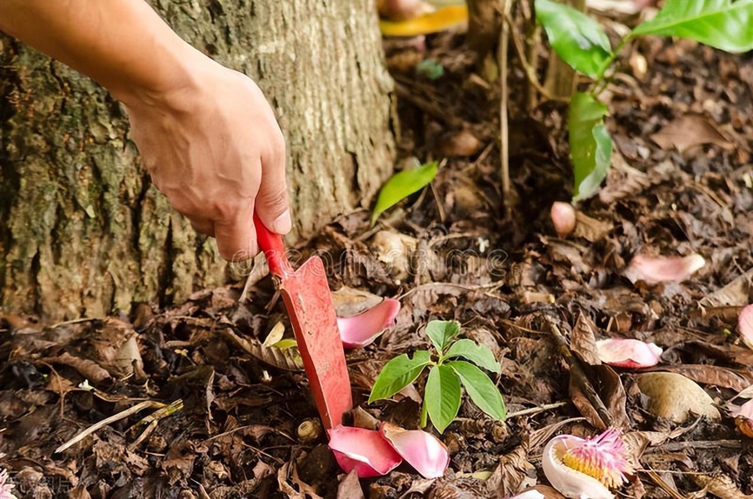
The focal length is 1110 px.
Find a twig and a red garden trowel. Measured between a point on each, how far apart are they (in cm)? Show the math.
Twig: at (108, 422), depth ~ 69.4 cm
Red garden trowel: at (311, 325), depth ~ 67.1 cm
Difference across the image ~ 14.3 cm
Depth difference = 69.4 - 67.1 = 2.3 cm
Total distance = sqrt(difference across the image**2 + depth difference**2) = sqrt(14.3**2 + 2.3**2) = 14.5 cm
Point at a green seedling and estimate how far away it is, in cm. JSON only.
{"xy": [444, 376], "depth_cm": 64.7}
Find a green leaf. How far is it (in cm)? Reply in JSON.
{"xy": [588, 144], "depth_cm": 80.7}
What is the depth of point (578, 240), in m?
0.833
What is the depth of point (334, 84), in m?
0.826
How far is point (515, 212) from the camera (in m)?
0.867
